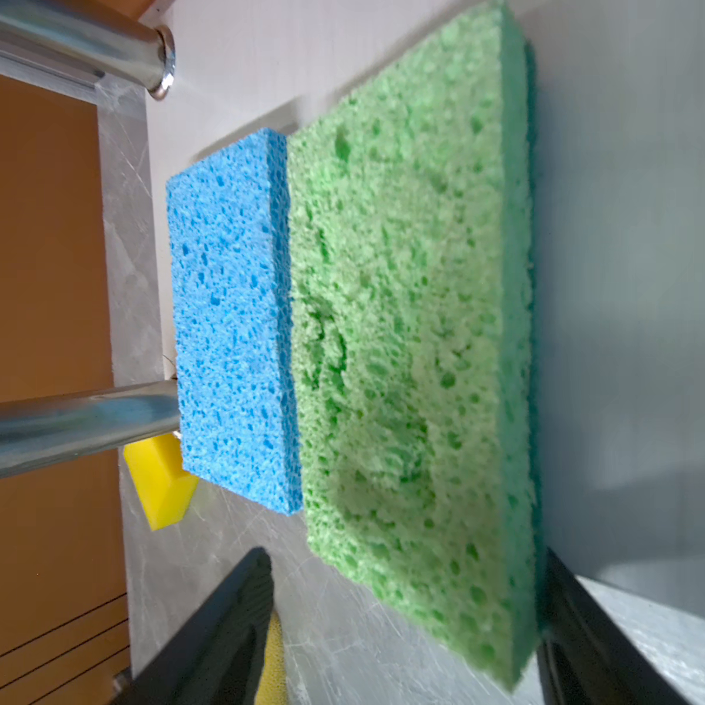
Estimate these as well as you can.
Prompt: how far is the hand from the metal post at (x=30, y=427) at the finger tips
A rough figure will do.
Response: 16 cm.

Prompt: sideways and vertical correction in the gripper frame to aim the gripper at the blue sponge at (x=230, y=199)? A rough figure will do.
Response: Left by 6 cm, up by 7 cm.

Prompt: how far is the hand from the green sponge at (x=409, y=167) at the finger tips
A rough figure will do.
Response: 9 cm.

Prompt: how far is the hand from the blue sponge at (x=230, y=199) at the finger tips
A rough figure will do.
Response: 12 cm.

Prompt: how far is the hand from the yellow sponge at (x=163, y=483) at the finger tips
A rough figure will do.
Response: 31 cm.

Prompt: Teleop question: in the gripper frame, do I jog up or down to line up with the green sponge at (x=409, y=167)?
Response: Up.

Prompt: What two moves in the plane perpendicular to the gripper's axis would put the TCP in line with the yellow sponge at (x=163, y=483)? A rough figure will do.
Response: Left by 19 cm, down by 16 cm.

